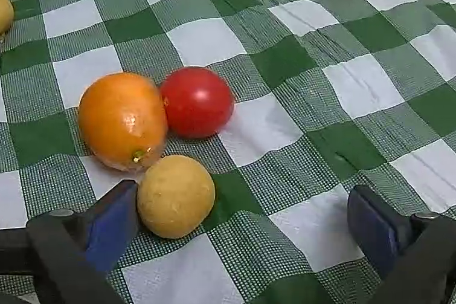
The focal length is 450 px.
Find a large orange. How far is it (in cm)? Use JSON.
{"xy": [122, 119], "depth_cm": 16.1}
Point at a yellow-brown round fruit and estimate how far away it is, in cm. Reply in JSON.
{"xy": [177, 196], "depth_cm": 13.7}
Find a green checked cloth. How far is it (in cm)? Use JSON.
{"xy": [432, 104], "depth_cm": 19.6}
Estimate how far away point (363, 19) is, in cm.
24.3
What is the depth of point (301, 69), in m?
0.211
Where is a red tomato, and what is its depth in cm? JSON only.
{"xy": [198, 101], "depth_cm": 17.6}
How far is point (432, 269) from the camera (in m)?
0.070
